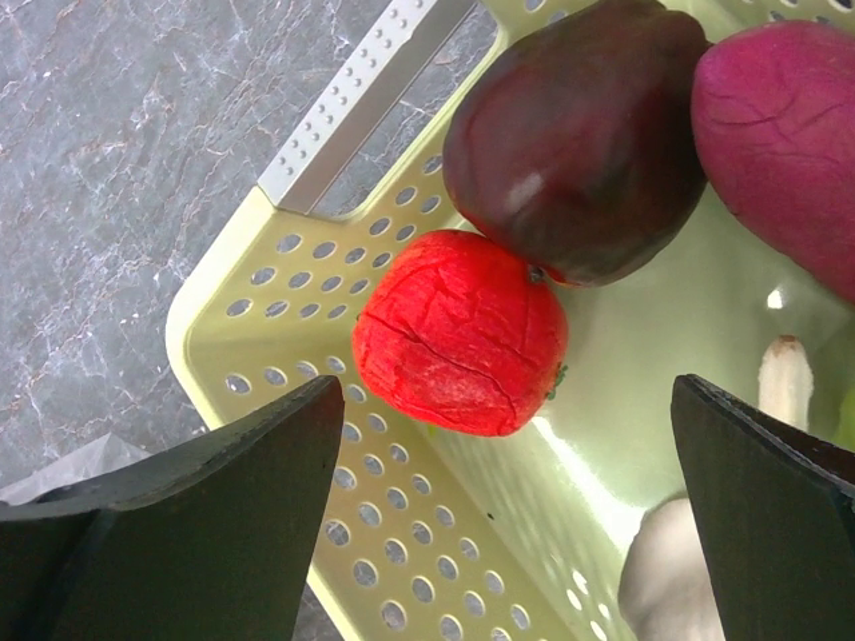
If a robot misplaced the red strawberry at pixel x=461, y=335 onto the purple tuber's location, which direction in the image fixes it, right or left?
left
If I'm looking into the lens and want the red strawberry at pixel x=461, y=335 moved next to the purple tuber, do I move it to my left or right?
left
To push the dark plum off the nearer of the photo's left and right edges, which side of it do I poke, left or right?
left
